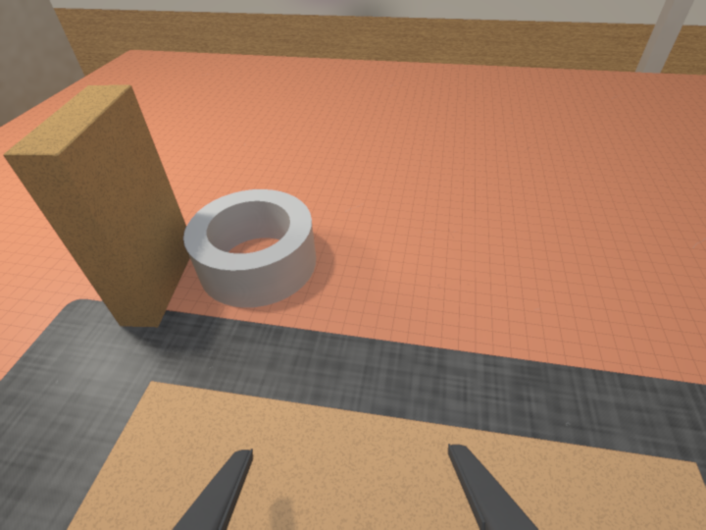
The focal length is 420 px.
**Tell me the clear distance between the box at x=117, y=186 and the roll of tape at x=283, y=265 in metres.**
0.013 metres.

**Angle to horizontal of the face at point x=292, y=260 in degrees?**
90°.

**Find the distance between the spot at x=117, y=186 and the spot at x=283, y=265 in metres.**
0.137 metres.

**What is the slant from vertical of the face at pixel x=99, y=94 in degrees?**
90°.

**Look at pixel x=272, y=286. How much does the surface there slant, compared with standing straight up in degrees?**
0°.

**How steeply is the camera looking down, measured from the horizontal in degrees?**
45°.

